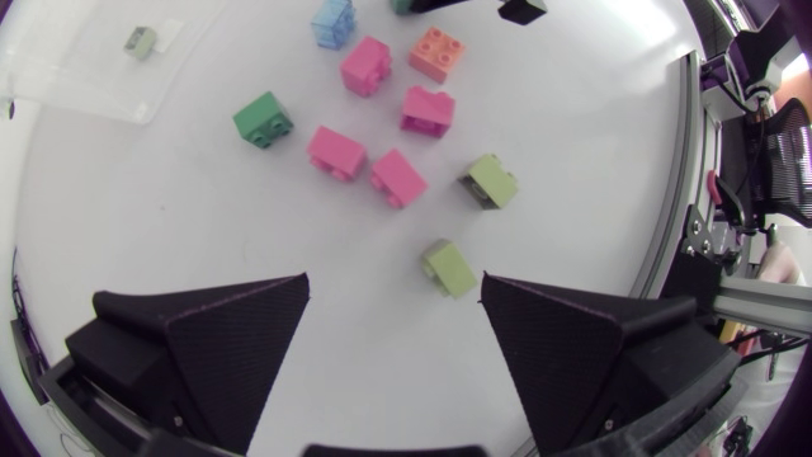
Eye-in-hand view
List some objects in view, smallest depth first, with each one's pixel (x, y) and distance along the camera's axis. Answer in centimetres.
light green toy brick: [264, 119]; 16.5 cm
pink toy brick: [330, 151]; 16.7 cm
light green toy brick: [443, 263]; 16.7 cm
pink toy brick: [393, 175]; 16.8 cm
translucent blue toy brick: [334, 23]; 16.9 cm
pink toy brick: [424, 112]; 17.0 cm
light green toy brick: [486, 180]; 17.0 cm
pink toy brick: [369, 62]; 17.0 cm
orange toy brick: [437, 52]; 18.3 cm

